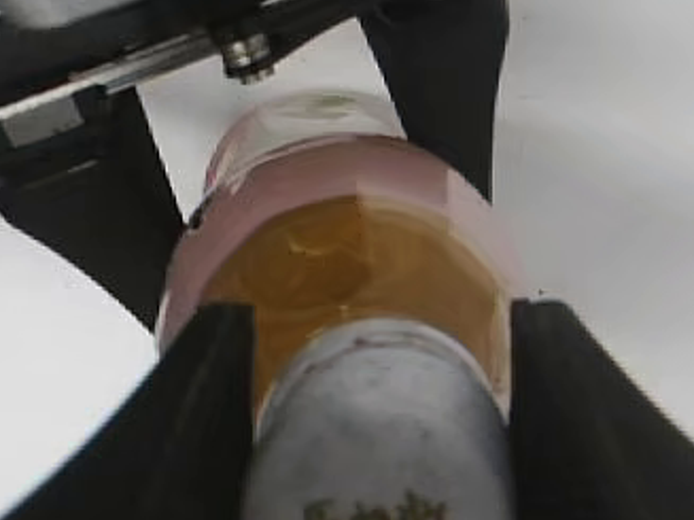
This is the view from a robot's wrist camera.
The camera's distance to the spot at pixel x=548, y=64 comes out to 12.7 inches.
The camera's distance to the spot at pixel x=342, y=77 comes out to 12.5 inches.
The camera's distance to the spot at pixel x=506, y=423 comes out to 4.5 inches.
The camera's distance to the spot at pixel x=66, y=330 comes out to 13.0 inches.
